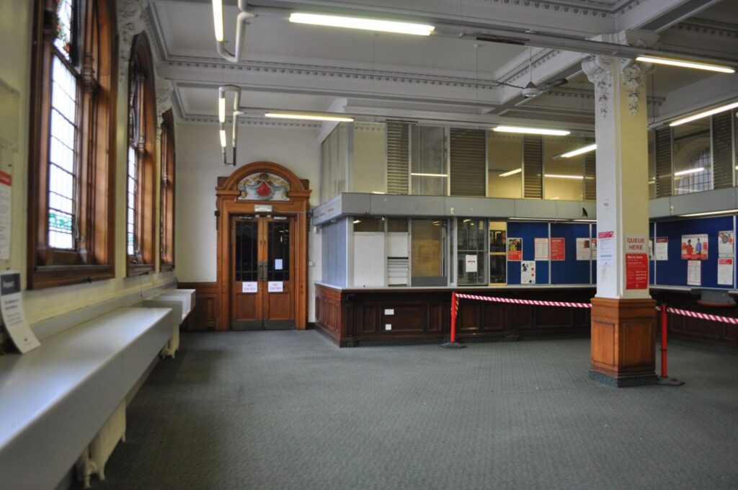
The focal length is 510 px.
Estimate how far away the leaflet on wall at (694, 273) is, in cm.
835.9
